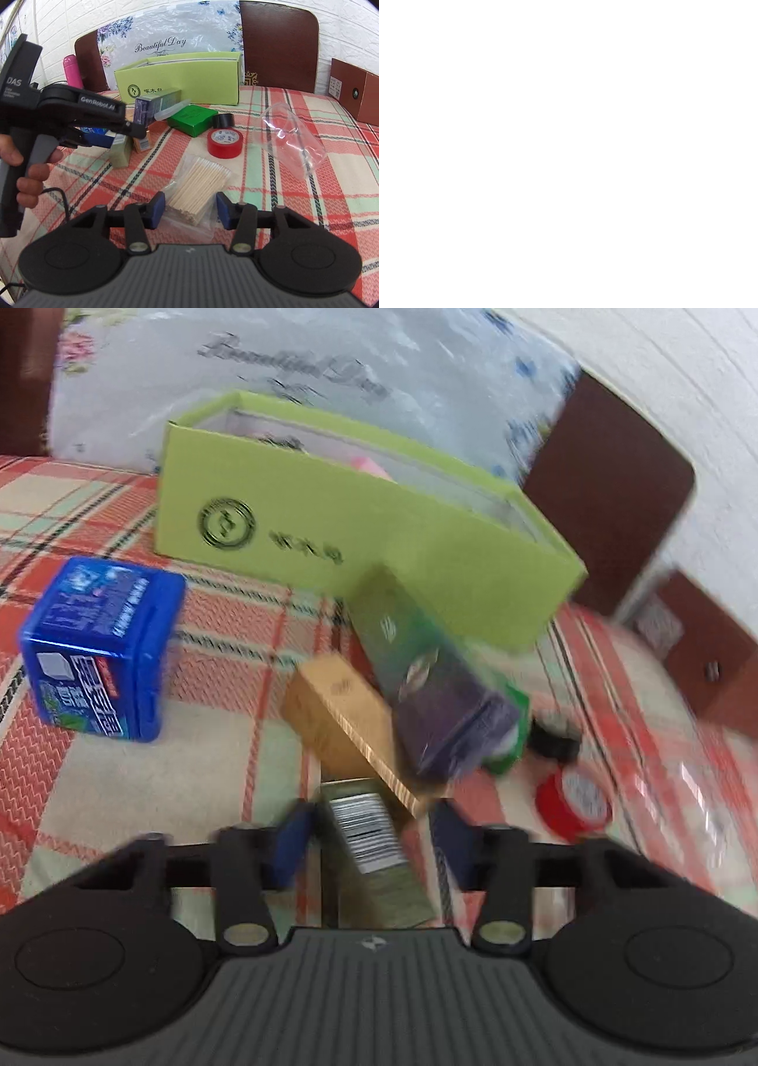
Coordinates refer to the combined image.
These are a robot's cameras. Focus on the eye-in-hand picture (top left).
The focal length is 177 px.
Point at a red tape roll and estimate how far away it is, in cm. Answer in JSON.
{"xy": [225, 143], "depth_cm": 21.2}
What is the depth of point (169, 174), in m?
0.203
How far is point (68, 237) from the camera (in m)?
0.052
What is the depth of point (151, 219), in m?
0.088
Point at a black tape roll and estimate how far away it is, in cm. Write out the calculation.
Location: (225, 119)
Edge pixels: (212, 121), (234, 119)
Size in the image = √((234 − 212)² + (121 − 119)²) = 22 px
True size ≈ 3.1 cm
Distance = focal length × true size / size in the image = 177 × 3.1 / 22 = 24.9 cm
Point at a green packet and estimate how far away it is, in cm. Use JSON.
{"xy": [192, 119], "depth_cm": 26.3}
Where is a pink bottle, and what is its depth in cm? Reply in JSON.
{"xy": [72, 71], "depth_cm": 52.5}
